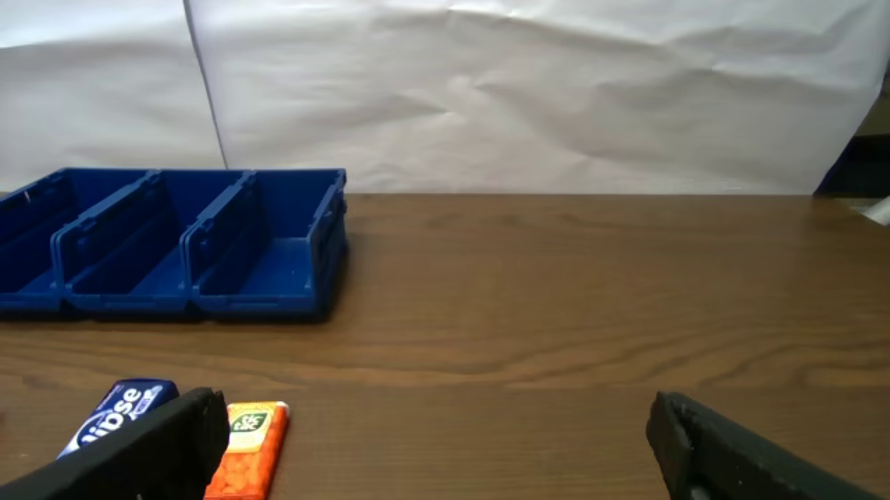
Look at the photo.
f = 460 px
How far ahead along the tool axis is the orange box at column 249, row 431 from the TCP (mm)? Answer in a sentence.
Along where the gripper points, the separation between its tips and the orange box at column 249, row 431 is 110 mm.

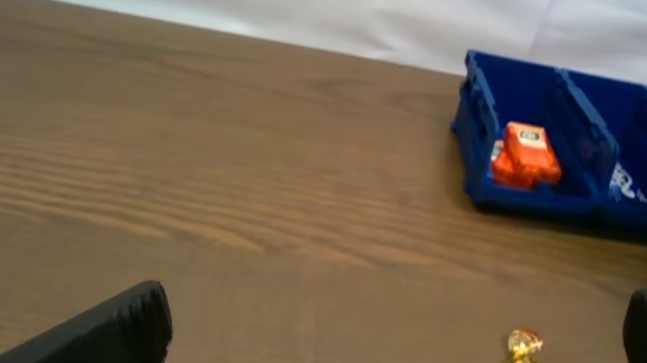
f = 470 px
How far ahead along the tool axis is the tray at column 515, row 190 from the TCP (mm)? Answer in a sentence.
Along where the gripper points, the separation between its tips and the tray at column 515, row 190 is 255 mm.

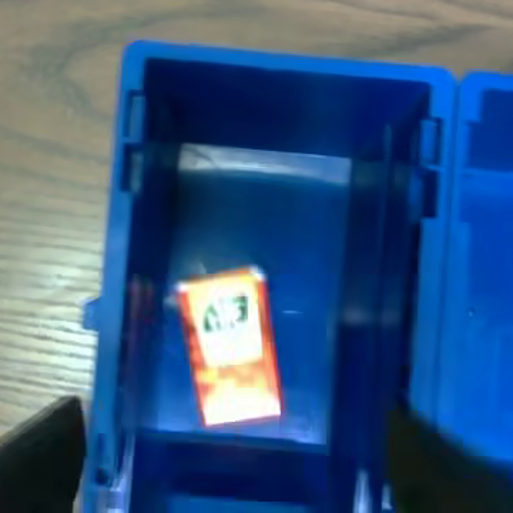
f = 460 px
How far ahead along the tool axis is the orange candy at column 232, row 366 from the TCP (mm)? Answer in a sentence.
Along where the gripper points, the separation between its tips and the orange candy at column 232, row 366 is 71 mm.

